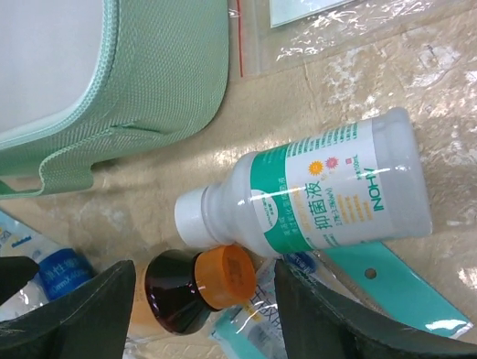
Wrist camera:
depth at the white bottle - 4.8 inches
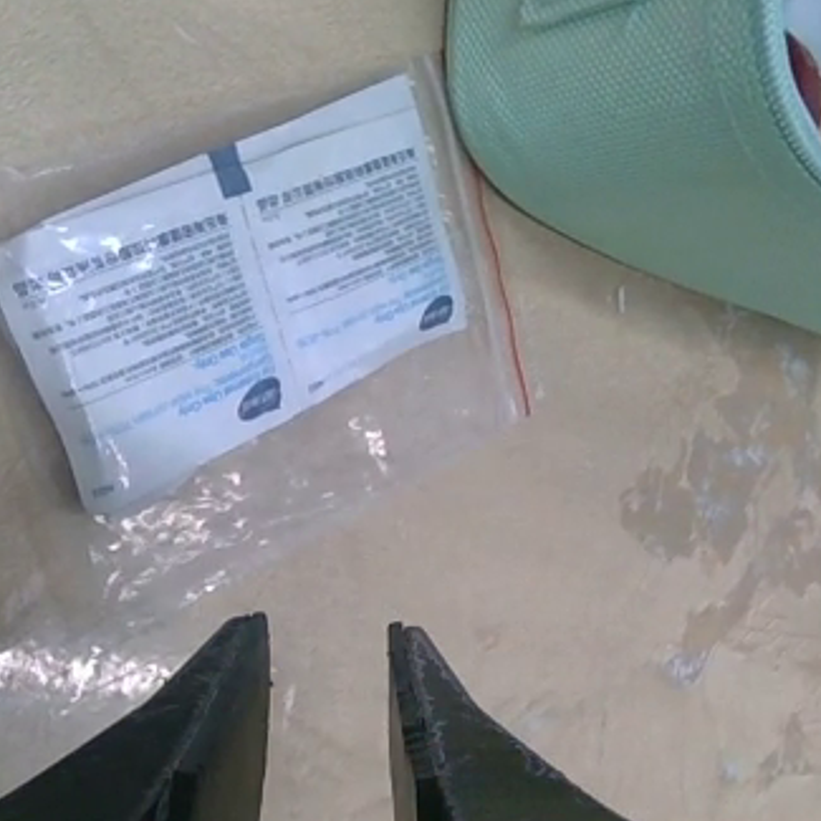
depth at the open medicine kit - 7.1 inches
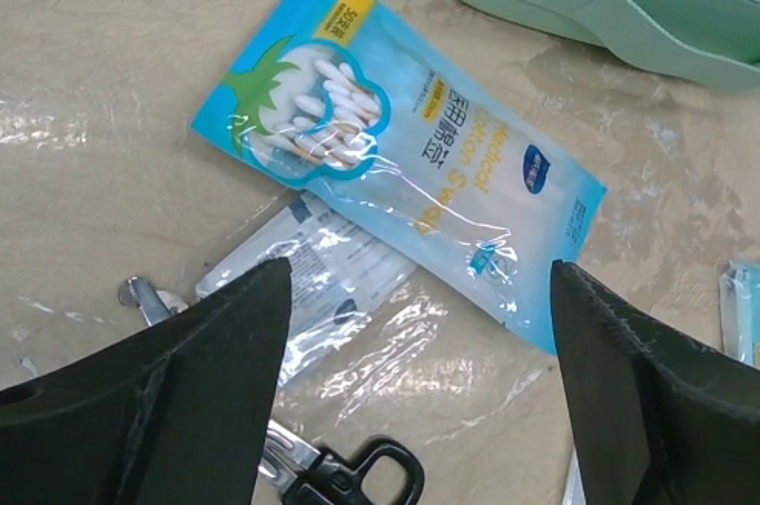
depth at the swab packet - 9.3 inches
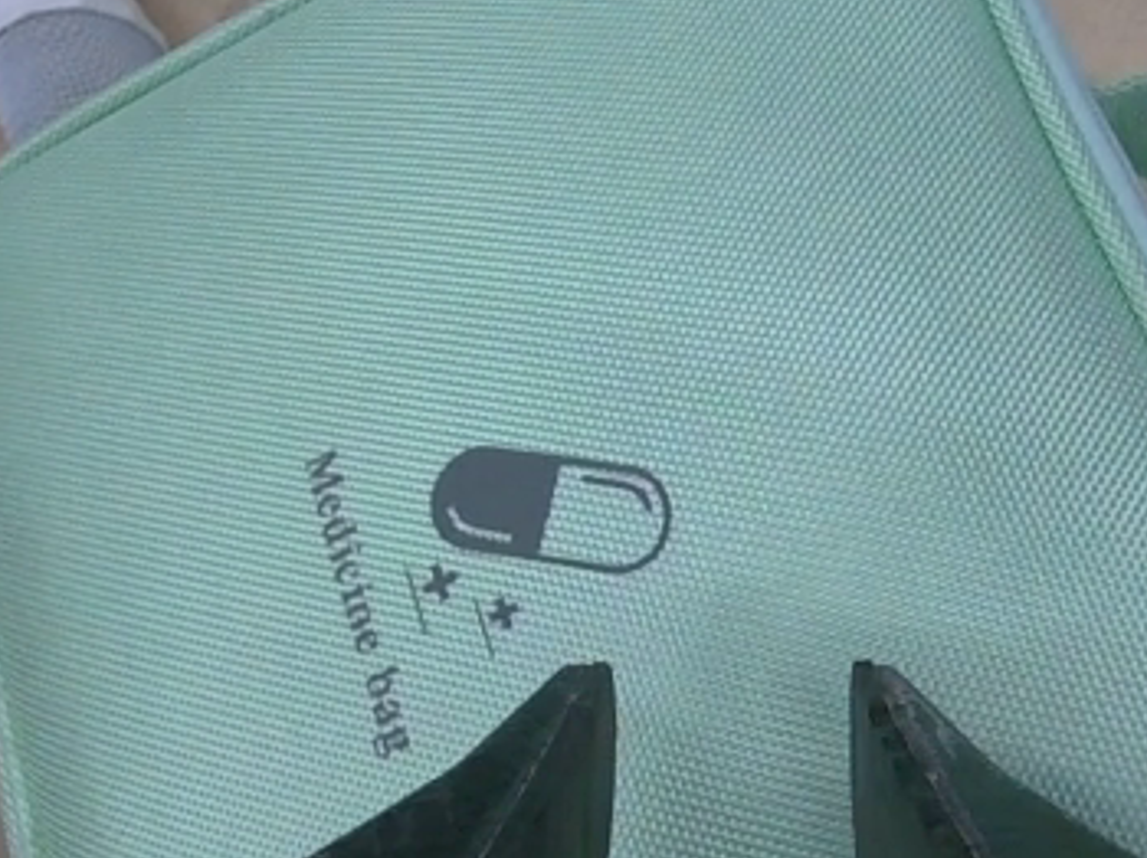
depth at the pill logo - 7.8 inches
